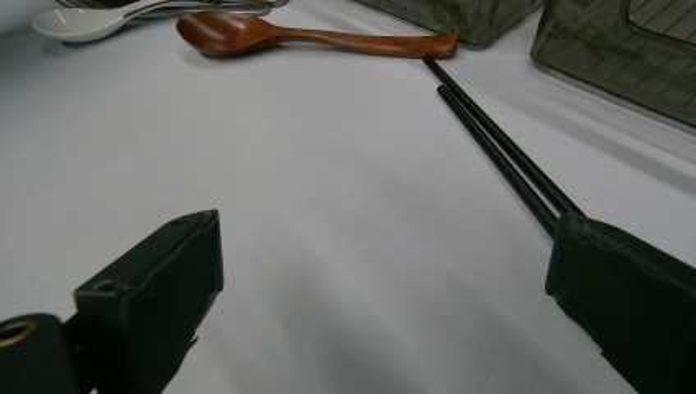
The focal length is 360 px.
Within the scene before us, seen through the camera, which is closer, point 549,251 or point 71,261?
point 549,251

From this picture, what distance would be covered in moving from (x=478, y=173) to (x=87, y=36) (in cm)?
30.3

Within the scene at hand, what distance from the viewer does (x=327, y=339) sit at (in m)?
0.119

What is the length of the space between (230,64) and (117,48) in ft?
0.370

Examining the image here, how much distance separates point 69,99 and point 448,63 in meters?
0.247

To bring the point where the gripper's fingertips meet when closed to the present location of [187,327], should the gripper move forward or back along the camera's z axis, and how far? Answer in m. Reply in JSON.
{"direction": "back", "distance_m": 0.042}

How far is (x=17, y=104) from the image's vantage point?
245 millimetres

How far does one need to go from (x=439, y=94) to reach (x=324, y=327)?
12.7 cm

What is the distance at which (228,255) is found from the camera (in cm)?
14.5

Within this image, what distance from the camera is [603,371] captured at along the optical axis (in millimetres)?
102

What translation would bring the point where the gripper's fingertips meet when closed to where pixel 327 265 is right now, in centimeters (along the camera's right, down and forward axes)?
(-1.7, 1.9, 2.3)

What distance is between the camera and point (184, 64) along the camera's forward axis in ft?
0.794

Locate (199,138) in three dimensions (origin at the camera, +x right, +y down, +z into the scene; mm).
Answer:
(-80, -31, 192)

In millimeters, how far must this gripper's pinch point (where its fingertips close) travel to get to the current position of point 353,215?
35

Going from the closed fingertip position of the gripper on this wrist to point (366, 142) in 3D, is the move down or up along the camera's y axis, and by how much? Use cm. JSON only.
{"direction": "up", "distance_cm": 3.3}

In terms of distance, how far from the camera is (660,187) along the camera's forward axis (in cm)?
13.4

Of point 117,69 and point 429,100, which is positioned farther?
point 117,69

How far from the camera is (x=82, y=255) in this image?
15.7 cm

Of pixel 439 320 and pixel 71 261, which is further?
pixel 71 261

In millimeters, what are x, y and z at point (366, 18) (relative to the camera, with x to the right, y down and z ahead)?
(13, -119, 238)

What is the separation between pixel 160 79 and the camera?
23.6 cm

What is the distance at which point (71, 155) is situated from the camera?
202mm

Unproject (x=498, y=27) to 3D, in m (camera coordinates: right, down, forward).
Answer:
(0.083, -0.094, 0.195)

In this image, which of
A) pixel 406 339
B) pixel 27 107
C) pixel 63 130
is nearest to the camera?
pixel 406 339

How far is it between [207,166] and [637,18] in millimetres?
194

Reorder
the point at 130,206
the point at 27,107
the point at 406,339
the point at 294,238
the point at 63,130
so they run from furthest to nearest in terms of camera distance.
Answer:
1. the point at 27,107
2. the point at 63,130
3. the point at 130,206
4. the point at 294,238
5. the point at 406,339

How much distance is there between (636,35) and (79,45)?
367mm
